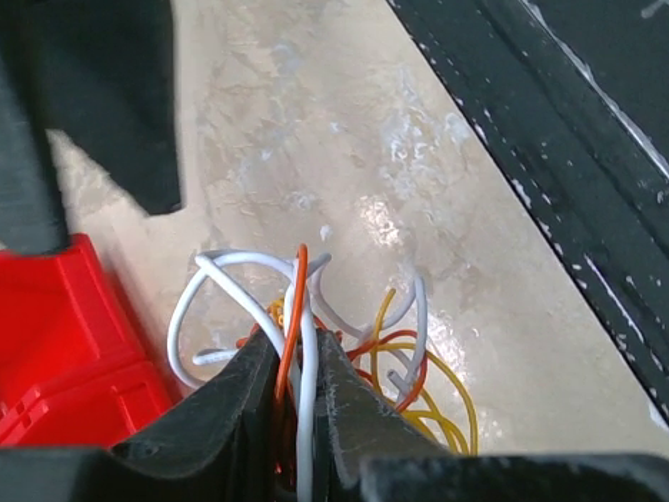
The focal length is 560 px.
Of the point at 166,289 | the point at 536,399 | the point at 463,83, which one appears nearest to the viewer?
the point at 536,399

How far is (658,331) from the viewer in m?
0.259

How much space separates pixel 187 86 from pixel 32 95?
35.1 centimetres

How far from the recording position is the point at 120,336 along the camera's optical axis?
366 mm

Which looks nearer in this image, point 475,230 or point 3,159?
point 3,159

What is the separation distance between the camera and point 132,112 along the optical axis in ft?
0.575

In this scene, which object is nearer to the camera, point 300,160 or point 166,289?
point 300,160

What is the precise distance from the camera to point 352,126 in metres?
0.361

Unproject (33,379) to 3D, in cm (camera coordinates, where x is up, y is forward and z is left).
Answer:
(-10.5, 44.8, 24.6)

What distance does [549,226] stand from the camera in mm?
291

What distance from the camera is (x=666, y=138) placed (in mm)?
271

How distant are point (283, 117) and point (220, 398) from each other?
315 millimetres

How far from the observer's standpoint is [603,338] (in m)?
0.271

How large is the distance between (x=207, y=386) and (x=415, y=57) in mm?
298

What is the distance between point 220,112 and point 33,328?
0.231 m

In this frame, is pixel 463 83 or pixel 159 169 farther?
pixel 463 83

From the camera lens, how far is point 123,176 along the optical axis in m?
0.178

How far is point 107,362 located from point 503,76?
0.296m

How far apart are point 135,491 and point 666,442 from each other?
0.277 m

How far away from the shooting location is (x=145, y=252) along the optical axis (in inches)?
16.52

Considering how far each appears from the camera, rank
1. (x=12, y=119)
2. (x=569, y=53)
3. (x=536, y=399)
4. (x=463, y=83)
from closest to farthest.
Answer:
(x=12, y=119) → (x=536, y=399) → (x=569, y=53) → (x=463, y=83)

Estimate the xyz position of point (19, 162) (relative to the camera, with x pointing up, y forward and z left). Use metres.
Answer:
(0.017, 0.105, 0.060)

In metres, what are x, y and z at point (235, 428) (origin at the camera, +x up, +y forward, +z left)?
(-0.027, 0.083, 0.015)
